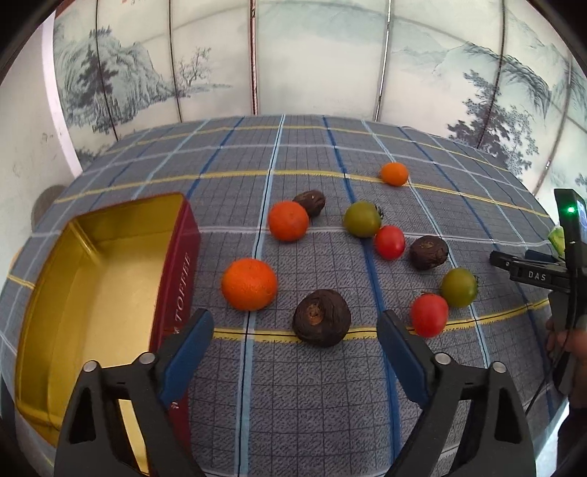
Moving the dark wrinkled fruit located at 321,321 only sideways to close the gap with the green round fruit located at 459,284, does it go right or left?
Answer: Right.
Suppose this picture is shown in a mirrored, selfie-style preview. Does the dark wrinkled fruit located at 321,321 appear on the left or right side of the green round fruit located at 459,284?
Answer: Right.
